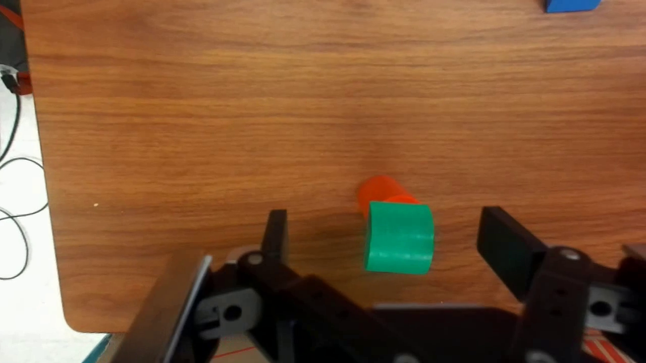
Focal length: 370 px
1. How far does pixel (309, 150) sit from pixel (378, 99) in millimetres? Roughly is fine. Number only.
55
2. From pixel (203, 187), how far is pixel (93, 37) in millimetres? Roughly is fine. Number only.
116
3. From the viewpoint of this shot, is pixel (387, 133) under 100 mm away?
no
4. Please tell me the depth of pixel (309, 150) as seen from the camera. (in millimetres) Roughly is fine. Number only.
242
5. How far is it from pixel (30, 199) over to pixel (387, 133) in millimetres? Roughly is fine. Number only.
1154
